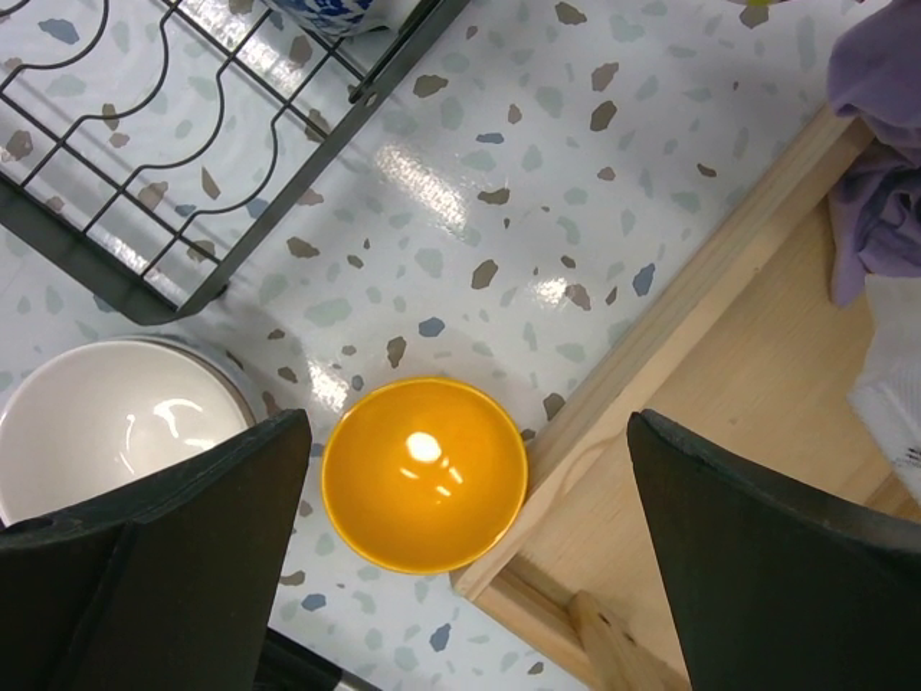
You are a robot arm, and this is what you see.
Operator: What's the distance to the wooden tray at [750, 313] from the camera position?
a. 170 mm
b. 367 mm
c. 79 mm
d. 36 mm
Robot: b.
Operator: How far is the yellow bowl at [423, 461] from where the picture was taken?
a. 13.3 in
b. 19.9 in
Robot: a.
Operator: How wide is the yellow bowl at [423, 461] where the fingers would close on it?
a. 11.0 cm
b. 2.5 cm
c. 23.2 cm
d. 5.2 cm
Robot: a.
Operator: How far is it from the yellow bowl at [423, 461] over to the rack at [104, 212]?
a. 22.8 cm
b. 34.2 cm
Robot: a.
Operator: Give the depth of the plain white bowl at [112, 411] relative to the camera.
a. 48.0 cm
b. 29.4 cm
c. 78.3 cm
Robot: b.
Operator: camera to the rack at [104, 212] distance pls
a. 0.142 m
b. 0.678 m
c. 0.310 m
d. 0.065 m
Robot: c.
